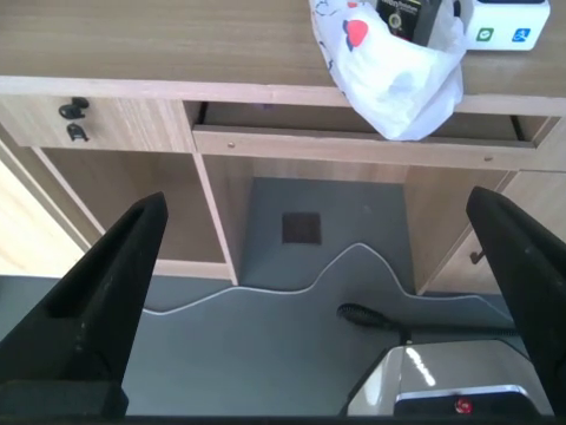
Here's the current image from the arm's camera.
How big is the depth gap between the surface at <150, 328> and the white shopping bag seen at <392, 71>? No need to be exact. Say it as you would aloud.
sixty centimetres
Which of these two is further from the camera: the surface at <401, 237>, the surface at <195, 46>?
the surface at <401, 237>
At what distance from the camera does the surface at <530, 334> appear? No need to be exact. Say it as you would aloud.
ten centimetres
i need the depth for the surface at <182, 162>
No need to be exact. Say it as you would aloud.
one hundred nine centimetres
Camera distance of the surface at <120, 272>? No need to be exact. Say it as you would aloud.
ten centimetres
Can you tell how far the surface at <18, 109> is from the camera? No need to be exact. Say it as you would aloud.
fifty-two centimetres
